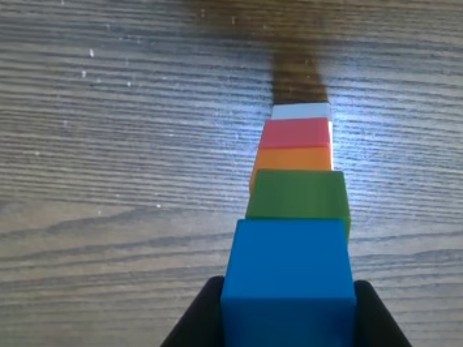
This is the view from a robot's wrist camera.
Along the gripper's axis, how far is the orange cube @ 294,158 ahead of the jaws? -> 5.3 cm
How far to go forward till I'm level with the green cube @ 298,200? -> 2.3 cm
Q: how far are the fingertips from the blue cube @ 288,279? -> 1.7 cm
